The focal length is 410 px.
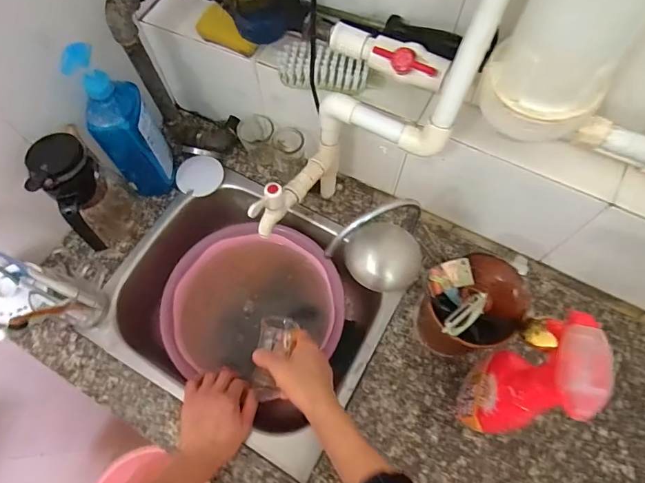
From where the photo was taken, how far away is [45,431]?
2.840ft

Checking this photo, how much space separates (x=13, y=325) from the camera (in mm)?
450

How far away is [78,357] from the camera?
59.4 cm

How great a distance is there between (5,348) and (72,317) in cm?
21.1

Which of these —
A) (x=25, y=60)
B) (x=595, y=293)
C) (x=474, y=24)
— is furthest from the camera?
(x=595, y=293)

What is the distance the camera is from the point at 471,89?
1.543 ft

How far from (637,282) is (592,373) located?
420 millimetres

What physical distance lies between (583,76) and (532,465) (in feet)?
1.555

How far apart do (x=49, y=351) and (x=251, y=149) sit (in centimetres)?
46.4

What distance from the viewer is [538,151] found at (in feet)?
1.777

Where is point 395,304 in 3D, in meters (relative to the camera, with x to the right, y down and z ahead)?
(0.113, 0.099, 0.633)

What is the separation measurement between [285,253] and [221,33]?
0.355 metres

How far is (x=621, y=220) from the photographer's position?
21.64 inches

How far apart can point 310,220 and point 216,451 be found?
388 millimetres

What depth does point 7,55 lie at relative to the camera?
0.512 m

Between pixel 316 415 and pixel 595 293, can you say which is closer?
pixel 316 415

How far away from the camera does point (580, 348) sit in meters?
0.332

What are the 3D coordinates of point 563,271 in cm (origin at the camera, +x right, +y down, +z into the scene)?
(39.6, 5.0, 68.8)

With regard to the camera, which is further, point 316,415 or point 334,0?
point 334,0

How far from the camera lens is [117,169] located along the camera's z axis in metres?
0.656

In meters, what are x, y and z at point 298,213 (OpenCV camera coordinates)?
(-0.043, -0.048, 0.714)

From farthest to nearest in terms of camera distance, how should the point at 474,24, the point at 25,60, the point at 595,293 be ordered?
the point at 595,293 > the point at 25,60 > the point at 474,24

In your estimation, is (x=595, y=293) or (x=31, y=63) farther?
(x=595, y=293)
